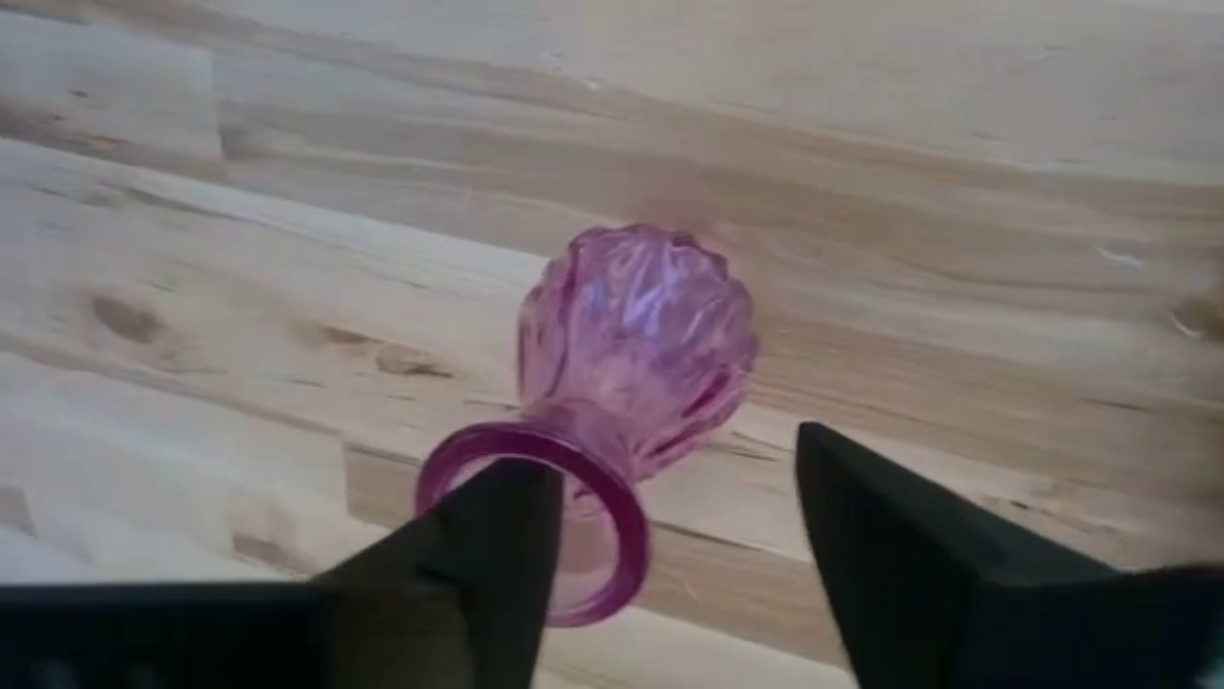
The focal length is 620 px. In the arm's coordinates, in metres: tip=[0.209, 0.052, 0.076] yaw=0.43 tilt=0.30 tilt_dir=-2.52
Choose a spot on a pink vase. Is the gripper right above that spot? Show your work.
Pink vase: at (635, 316)
Where the gripper would land: (706, 398)
Gap right in the picture ~ -0.016 m
Gap up in the picture ~ 0.015 m
Picture right, in the arm's axes = (cos(yaw), sin(yaw)) = (cos(0.43), sin(0.43)) = (0.909, 0.417)
Picture up, in the arm's axes = (-sin(yaw), cos(yaw)) = (-0.417, 0.909)
Move = gap right * picture right + gap up * picture up = -0.016 * (0.909, 0.417) + 0.015 * (-0.417, 0.909) = (-0.021, 0.007) m
Target = tip + move = (0.209, 0.052) + (-0.021, 0.007) = (0.188, 0.059) m
Length of the move = sqrt((-0.021)**2 + 0.007**2) = 0.022 m
Lined up (within 0.02 m)? 0.022 >= 0.02, so no
